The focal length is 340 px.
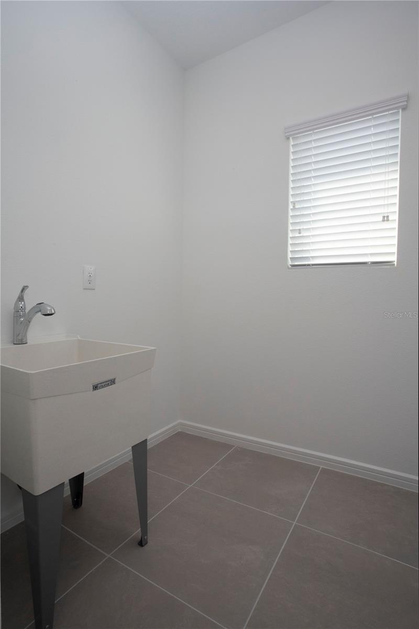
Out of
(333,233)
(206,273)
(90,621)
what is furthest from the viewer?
(206,273)

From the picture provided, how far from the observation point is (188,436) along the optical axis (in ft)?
7.34

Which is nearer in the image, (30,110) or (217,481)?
(30,110)

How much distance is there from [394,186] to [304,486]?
150 cm

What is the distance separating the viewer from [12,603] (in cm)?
100

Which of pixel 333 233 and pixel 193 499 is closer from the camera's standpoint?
pixel 193 499

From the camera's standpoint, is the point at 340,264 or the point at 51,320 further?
the point at 340,264

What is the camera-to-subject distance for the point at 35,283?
137 cm

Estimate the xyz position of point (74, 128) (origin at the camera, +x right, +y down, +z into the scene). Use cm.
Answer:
(-60, -82, 151)

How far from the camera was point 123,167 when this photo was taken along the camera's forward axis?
5.89 feet

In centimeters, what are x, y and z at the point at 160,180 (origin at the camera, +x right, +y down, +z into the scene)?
(-30, -81, 207)

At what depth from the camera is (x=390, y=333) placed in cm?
164

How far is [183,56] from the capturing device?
213 cm

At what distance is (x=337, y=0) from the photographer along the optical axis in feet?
5.64

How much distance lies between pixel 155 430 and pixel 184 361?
0.47m

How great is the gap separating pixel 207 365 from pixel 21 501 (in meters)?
1.20

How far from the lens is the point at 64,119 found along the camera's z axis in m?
1.46

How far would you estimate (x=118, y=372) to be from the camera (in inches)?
42.6

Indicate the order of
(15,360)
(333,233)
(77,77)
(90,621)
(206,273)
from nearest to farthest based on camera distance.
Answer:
(90,621) → (15,360) → (77,77) → (333,233) → (206,273)

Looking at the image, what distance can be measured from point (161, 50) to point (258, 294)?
156 cm

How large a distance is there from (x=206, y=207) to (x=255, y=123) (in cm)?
55

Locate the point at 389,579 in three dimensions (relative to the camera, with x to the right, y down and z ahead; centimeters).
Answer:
(58, 86, 111)

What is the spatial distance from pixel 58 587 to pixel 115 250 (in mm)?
1368
